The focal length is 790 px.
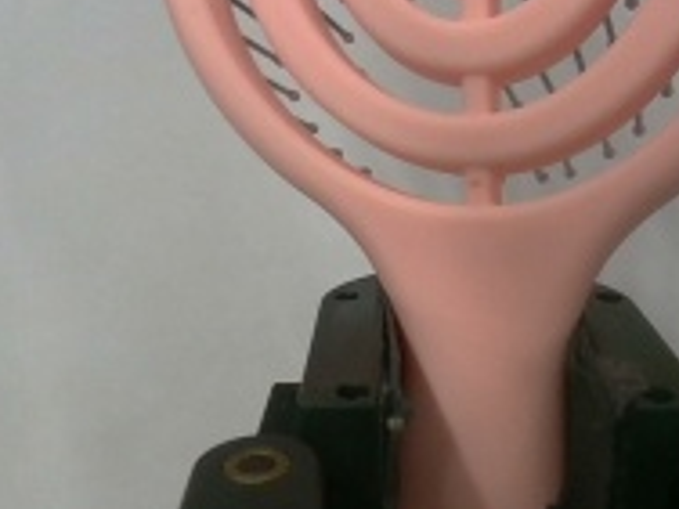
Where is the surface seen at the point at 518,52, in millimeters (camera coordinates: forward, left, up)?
(79, -18, 20)

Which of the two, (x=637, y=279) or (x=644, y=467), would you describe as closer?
(x=644, y=467)

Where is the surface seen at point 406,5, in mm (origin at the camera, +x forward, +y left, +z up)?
(85, -7, 26)

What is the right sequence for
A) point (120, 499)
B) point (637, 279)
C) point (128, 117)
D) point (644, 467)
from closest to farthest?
point (644, 467), point (120, 499), point (637, 279), point (128, 117)

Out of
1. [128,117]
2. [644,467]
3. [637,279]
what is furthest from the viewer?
[128,117]

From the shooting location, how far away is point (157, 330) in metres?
0.182

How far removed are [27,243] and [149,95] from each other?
5.1cm

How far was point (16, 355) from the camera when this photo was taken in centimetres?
18.0

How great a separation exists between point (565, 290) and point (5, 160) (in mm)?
165

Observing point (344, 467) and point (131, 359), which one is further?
point (131, 359)

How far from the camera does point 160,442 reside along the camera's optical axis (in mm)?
170

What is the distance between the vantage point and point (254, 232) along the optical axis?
194 millimetres

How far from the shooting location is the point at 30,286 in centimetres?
18.8

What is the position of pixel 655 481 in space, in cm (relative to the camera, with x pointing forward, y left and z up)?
(7.1, -3.0, -2.1)

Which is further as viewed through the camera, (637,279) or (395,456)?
(637,279)

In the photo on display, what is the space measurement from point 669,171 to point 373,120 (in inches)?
1.23

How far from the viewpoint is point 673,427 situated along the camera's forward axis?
0.229 feet

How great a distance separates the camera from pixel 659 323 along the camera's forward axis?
0.592ft

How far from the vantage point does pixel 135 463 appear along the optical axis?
0.168 m

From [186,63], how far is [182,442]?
0.105 metres

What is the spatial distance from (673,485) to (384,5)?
5.7 centimetres

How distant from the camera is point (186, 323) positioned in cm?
18.3
